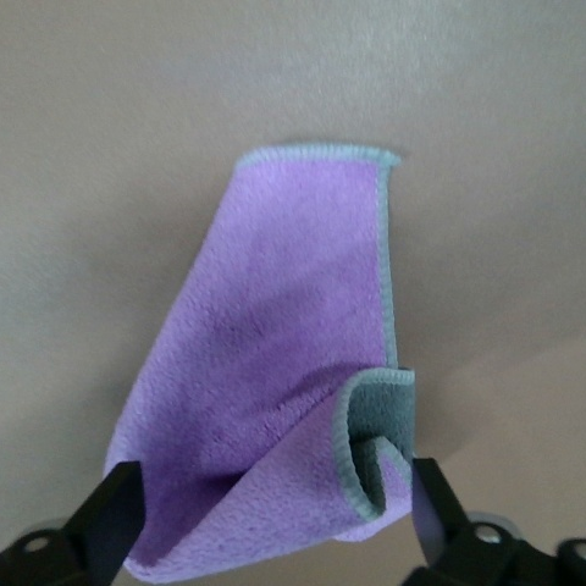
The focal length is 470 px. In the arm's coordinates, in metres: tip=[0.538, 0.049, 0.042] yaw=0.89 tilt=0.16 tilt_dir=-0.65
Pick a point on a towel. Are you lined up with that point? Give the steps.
Towel: pixel (265, 421)
Where the gripper would land: (279, 466)
Error right in the picture ≈ -0.006 m
Error up in the picture ≈ 0.003 m
Picture right, in the arm's axes = (cos(yaw), sin(yaw)) = (cos(0.89), sin(0.89)) = (0.629, 0.777)
Picture up, in the arm's axes = (-sin(yaw), cos(yaw)) = (-0.777, 0.629)
Move = error right · picture right + error up · picture up = -0.006 · (0.629, 0.777) + 0.003 · (-0.777, 0.629) = (-0.006, -0.003) m
Target = tip + move = (0.538, 0.049) + (-0.006, -0.003) = (0.532, 0.046) m
Distance to move = √((-0.006)² + (-0.003)²) = 0.007 m
Lined up (within 0.02 m)? 0.007 < 0.02, so yes
